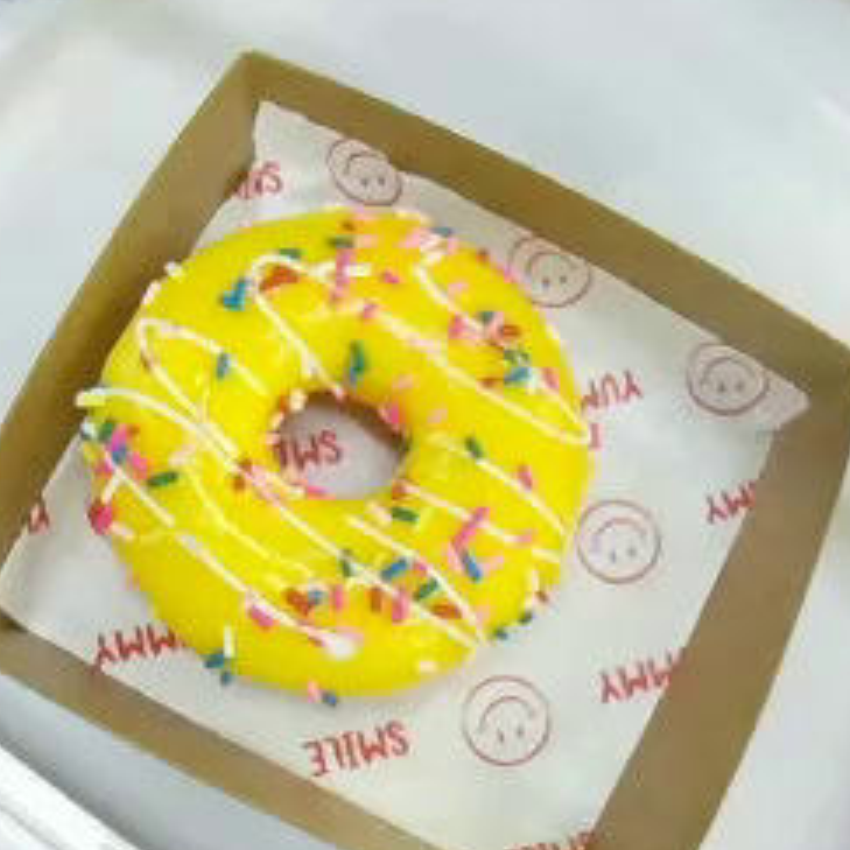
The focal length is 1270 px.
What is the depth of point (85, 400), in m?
0.22
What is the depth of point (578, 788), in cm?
24.6
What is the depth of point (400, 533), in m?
0.22
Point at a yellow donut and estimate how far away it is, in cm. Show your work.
Position in the image: (302, 589)
Edges: (148, 592), (534, 308)
Apparent size = √((534 - 148)² + (592 - 308)²) = 479 px
True size ≈ 8.7 cm
Depth = focal length · true size / apparent size = 1270 · 8.7 / 479 = 23.1 cm
